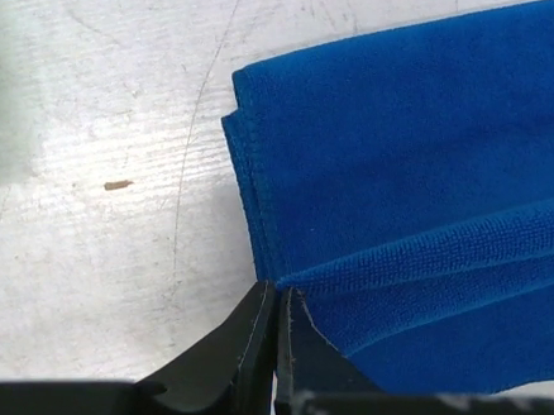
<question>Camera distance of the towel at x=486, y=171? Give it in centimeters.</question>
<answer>22.8cm</answer>
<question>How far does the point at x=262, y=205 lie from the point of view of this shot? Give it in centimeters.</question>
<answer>22.4cm</answer>
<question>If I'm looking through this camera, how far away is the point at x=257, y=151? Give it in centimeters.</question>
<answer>22.4cm</answer>
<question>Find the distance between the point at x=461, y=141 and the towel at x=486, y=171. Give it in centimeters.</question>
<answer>1.8cm</answer>
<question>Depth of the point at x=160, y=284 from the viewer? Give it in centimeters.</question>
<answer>22.9cm</answer>
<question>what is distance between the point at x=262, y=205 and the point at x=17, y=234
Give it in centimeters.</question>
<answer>11.0cm</answer>
